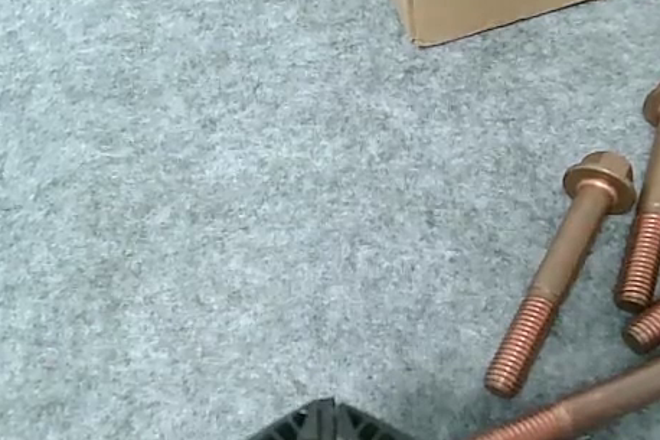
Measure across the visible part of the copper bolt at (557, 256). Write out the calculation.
True size ≈ 7.2 cm
Opposite edges: (486, 375), (619, 156)
Size in pixels = sqrt((619 - 486)^2 + (375 - 156)^2) = 256 px
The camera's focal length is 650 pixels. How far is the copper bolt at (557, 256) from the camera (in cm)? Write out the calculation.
Distance = focal length * true size / size in pixels = 650 * 7.2 / 256 = 18.3 cm
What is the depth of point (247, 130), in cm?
22.0
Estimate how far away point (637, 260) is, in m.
0.177
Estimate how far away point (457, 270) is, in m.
0.189
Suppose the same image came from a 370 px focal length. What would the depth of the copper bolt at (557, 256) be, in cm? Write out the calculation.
Distance = focal length * true size / size in pixels = 370 * 7.2 / 256 = 10.4 cm
